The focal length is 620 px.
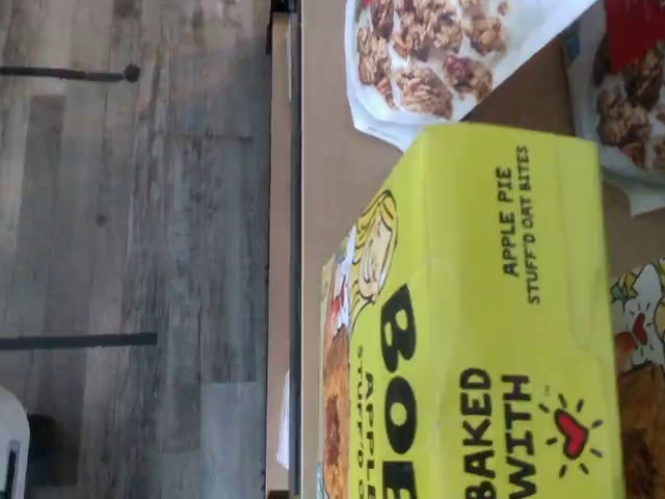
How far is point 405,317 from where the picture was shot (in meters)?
0.158

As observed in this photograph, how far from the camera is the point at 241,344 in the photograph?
3.295 ft

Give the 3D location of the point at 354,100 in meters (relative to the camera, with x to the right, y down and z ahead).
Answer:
(0.007, -0.081, 0.315)

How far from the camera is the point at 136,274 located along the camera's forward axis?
1012 millimetres

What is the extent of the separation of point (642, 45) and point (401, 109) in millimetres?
114

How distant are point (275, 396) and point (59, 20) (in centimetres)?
77.2

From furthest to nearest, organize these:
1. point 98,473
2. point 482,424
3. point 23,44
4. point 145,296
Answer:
point 23,44 → point 145,296 → point 98,473 → point 482,424

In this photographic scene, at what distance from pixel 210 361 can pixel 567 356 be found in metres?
0.894

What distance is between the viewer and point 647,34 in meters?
0.286

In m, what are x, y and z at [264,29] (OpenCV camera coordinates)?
(-0.144, -0.431, 1.175)

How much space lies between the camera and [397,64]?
0.273 metres

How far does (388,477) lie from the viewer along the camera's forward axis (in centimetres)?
16.1

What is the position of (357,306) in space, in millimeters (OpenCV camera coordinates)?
(6, 15, 210)

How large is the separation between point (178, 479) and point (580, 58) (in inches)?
32.54

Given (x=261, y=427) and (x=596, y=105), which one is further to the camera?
(x=261, y=427)

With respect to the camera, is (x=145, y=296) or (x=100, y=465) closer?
(x=100, y=465)

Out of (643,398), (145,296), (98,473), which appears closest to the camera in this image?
(643,398)

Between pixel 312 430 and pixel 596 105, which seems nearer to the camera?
pixel 312 430

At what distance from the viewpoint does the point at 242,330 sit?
1011 millimetres

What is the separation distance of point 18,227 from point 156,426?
38.9 cm

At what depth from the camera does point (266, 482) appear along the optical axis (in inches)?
34.95

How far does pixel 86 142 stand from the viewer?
1063 millimetres

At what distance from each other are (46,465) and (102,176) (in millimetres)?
458
